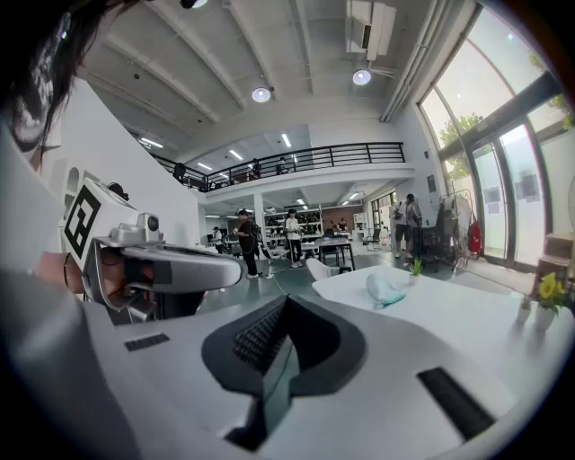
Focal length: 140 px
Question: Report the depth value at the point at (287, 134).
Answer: 429 centimetres

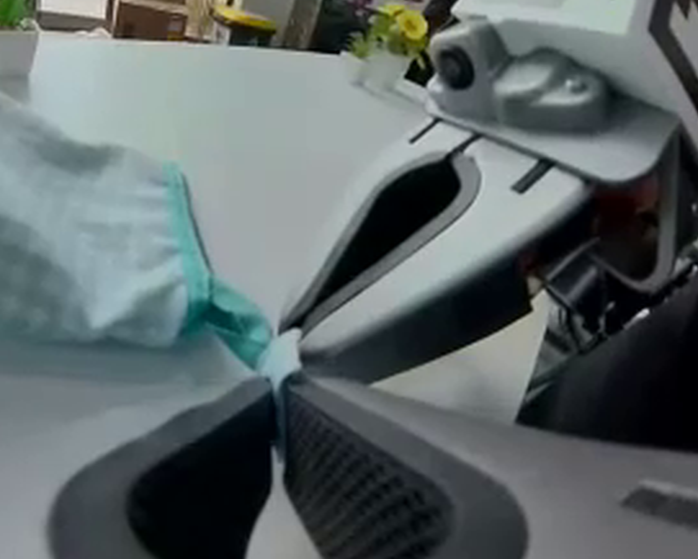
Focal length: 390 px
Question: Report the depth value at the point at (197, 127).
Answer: 29 centimetres

